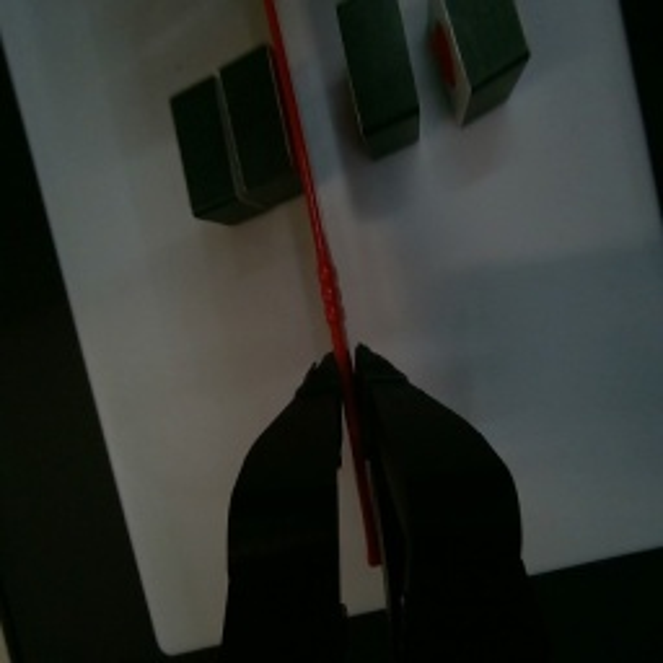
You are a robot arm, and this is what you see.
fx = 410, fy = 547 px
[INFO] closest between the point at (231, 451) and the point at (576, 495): The point at (576, 495).
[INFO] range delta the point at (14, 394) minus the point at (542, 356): 5.6 centimetres.
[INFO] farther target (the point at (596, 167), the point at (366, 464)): The point at (596, 167).
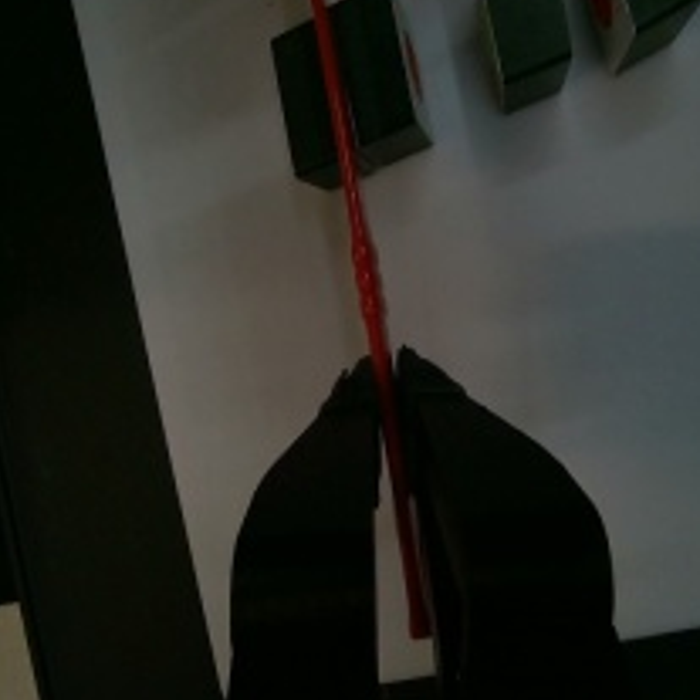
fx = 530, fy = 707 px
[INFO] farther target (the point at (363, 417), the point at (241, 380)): The point at (241, 380).
